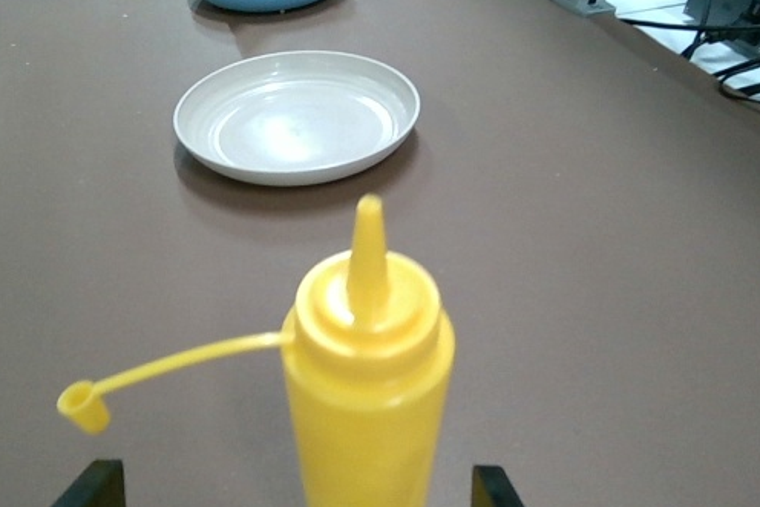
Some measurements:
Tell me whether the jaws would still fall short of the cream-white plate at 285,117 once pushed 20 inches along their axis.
No.
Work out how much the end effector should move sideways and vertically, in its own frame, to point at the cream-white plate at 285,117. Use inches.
Left 1.4 inches; up 5.6 inches.
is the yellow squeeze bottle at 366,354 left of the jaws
No.
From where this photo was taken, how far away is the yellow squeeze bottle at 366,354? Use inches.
5.6 inches.
